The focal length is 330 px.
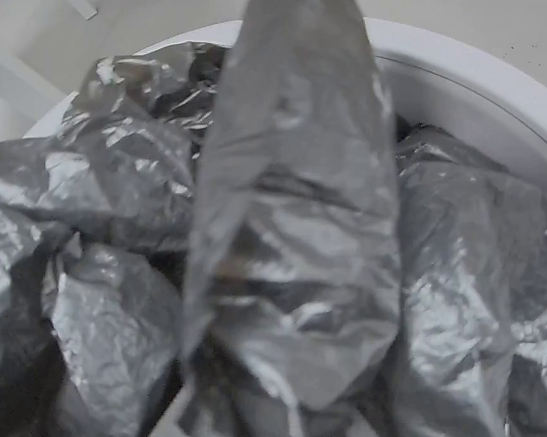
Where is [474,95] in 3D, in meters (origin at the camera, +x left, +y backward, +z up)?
(-0.055, -0.077, 0.031)

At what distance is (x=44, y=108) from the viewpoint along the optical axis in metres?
0.228

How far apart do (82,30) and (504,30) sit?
673 mm

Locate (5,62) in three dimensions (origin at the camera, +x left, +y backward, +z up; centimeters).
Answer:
(20.3, -18.3, 10.6)

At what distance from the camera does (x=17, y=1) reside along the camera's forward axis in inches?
22.84

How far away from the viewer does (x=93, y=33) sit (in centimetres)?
46.5

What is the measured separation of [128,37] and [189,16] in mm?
108

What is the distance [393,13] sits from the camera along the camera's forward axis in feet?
1.160

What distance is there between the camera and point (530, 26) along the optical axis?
31.0cm

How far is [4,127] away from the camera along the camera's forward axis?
461mm

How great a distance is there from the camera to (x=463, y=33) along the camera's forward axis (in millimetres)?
329

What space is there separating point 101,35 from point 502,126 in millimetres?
591

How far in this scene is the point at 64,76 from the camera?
453 millimetres

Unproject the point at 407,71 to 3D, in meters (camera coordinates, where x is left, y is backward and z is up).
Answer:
(-0.039, -0.085, 0.041)

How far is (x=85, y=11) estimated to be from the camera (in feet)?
1.529
